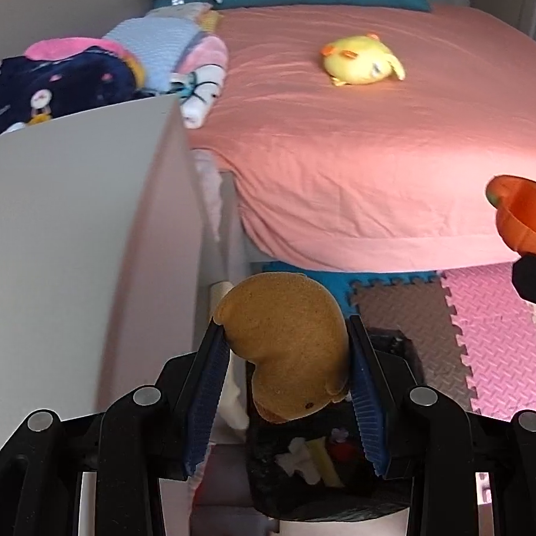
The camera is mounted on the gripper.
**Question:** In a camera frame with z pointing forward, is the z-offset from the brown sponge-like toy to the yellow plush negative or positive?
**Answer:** positive

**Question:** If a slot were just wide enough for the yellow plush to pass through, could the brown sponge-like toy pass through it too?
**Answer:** yes

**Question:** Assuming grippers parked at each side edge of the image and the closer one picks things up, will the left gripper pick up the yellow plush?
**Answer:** no

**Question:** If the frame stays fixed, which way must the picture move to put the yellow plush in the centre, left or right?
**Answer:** left

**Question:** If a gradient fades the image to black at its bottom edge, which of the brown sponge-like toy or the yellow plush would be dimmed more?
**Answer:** the brown sponge-like toy

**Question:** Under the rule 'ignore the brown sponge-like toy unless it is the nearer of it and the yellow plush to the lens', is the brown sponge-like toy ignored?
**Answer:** no

